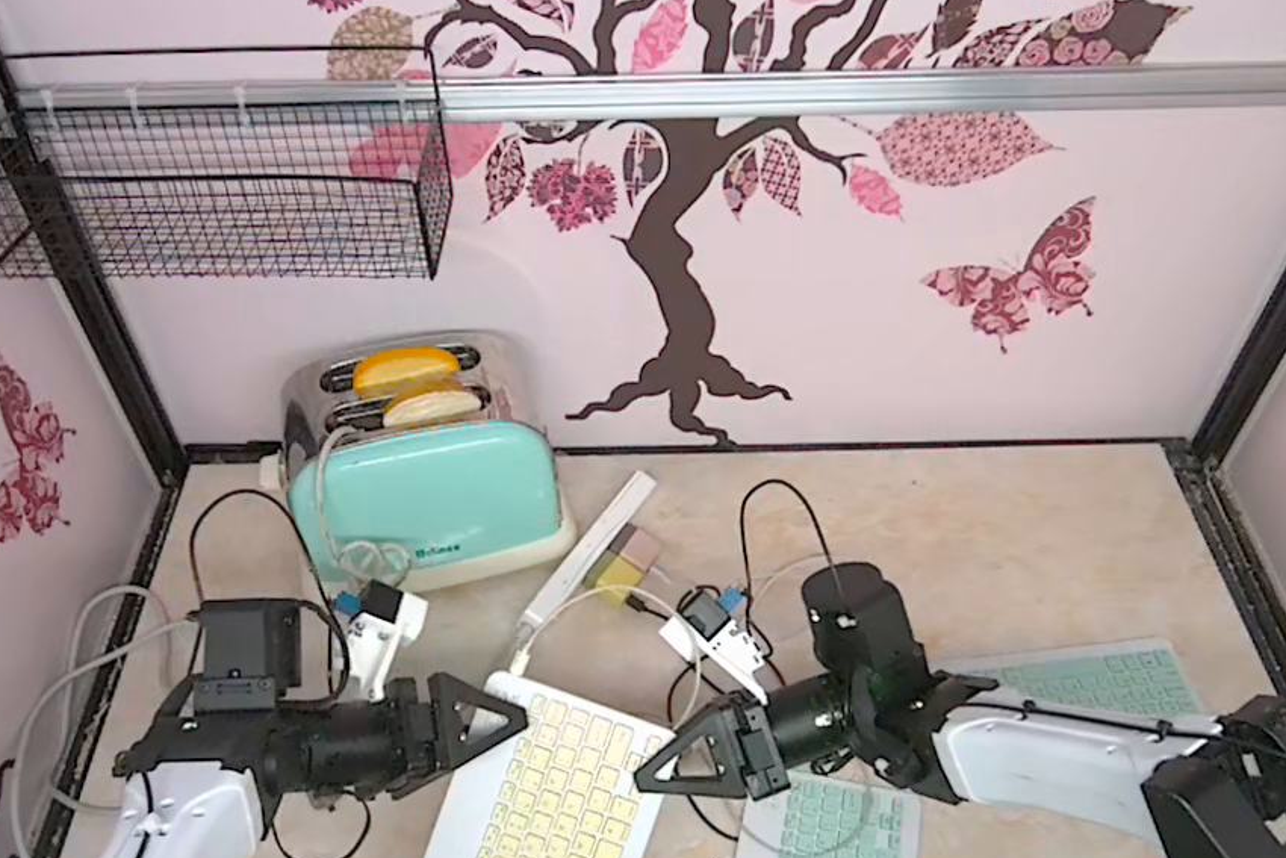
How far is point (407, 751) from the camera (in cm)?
71.4
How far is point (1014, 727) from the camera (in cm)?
64.4
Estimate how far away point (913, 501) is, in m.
1.21
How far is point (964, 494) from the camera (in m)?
1.20
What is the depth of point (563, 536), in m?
1.11
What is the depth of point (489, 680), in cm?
79.8
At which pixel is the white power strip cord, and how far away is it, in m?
(76, 677), 1.058 m
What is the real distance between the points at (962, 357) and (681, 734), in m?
0.62
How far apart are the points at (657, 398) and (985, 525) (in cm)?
38.2
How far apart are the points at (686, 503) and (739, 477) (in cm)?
7.7
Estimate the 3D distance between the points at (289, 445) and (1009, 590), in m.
0.72
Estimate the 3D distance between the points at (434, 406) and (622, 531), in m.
0.23
